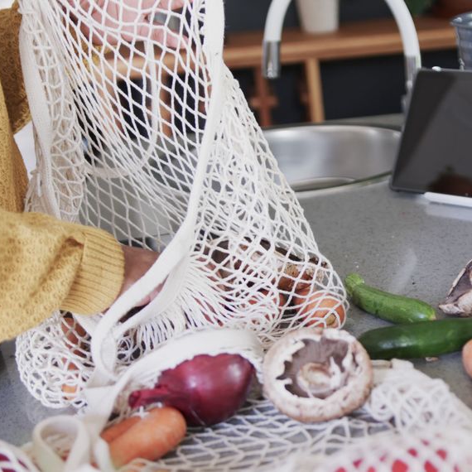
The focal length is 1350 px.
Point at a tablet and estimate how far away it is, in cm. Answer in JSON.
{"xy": [471, 130], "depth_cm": 168.0}
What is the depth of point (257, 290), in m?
1.28
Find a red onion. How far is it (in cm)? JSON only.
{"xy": [201, 388], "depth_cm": 112.4}
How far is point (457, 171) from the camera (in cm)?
167.6
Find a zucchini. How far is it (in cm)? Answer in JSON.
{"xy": [427, 338], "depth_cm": 122.8}
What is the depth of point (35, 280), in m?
1.10
